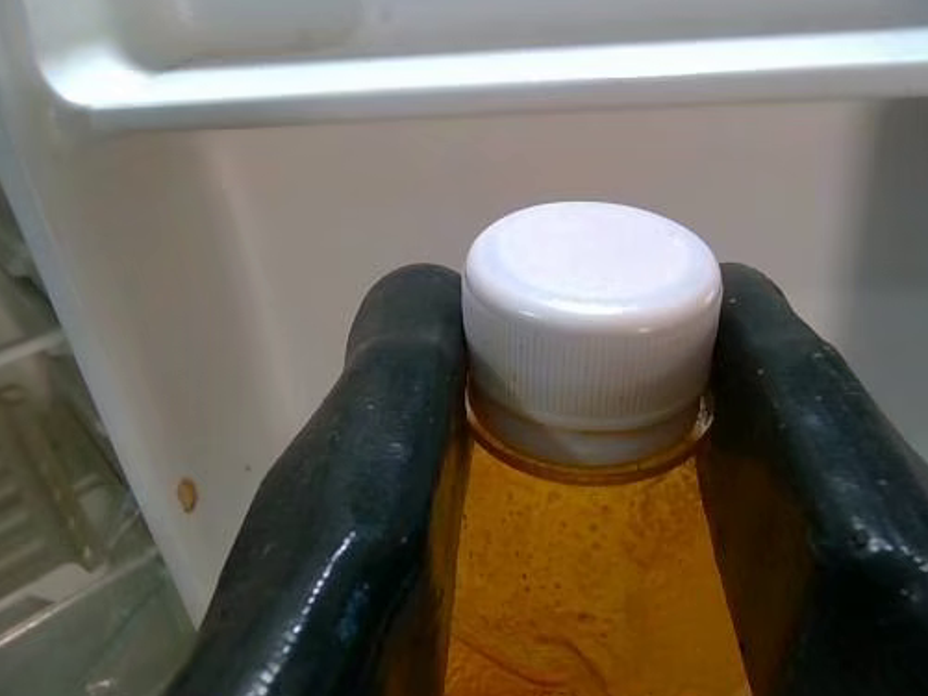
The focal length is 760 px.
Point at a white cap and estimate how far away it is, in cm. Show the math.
Pixel: (591, 297)
Endpoints: (464, 317), (717, 317)
Apparent size = 717 - 464 = 253 px
Actual size ≈ 2.6 cm
Distance = focal length × actual size / apparent size = 760 × 2.6 / 253 = 7.8 cm
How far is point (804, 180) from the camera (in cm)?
25.5
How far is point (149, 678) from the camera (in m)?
0.560
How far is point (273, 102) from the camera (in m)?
0.196
